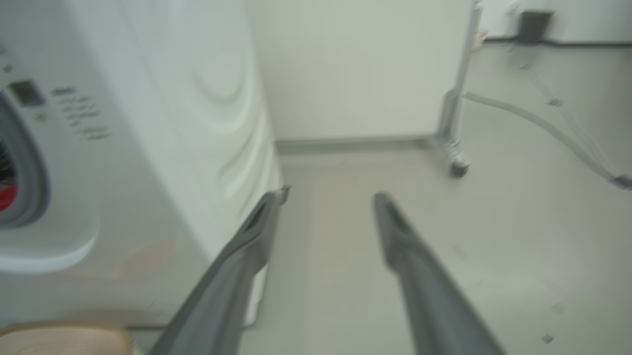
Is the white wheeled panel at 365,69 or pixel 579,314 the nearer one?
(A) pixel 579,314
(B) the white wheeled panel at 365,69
(A)
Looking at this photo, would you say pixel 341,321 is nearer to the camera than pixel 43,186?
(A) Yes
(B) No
(B)
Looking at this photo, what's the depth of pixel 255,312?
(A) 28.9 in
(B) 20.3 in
(B)
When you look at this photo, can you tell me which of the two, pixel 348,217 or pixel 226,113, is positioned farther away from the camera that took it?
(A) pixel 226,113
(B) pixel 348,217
(B)
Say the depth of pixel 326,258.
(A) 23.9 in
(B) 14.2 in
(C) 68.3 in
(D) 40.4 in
(A)
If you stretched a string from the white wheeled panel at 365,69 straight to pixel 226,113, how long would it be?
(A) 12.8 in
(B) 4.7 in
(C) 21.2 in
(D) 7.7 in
(C)
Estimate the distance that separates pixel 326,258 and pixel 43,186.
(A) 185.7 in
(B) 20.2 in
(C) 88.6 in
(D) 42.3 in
(B)
